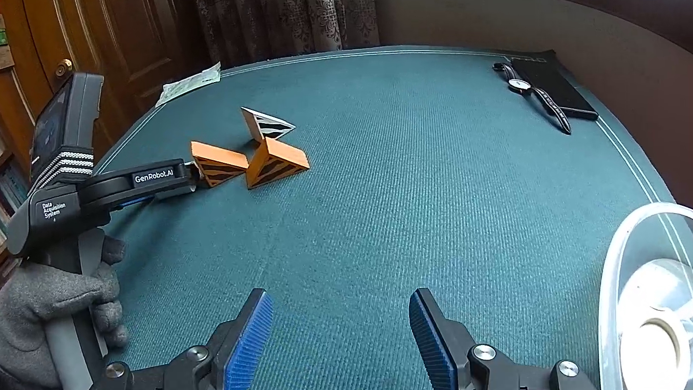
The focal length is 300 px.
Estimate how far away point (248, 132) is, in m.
0.331
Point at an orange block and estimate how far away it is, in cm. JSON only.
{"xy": [274, 162], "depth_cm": 24.6}
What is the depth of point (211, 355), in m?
0.075
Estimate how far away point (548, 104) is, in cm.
26.2
